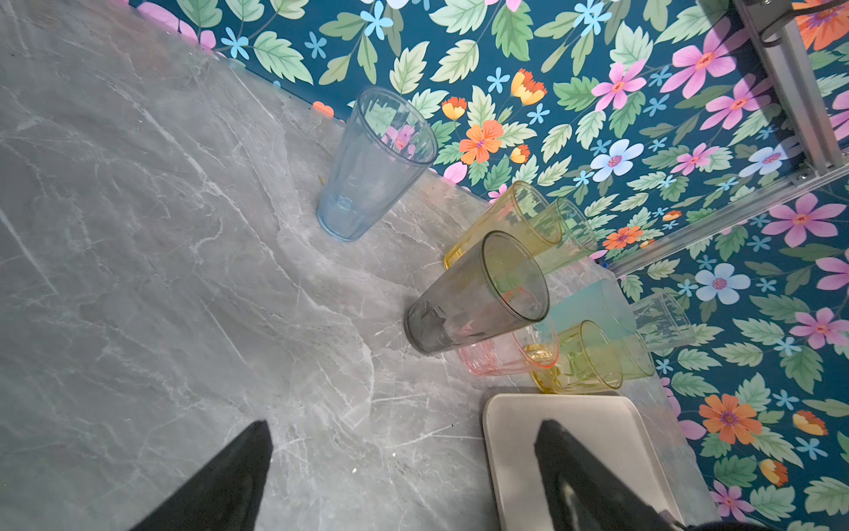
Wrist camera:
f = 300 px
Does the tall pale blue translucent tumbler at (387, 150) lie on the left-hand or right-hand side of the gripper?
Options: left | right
left
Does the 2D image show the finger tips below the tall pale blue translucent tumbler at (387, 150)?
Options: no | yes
yes
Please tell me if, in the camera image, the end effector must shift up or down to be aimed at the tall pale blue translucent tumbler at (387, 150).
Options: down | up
up
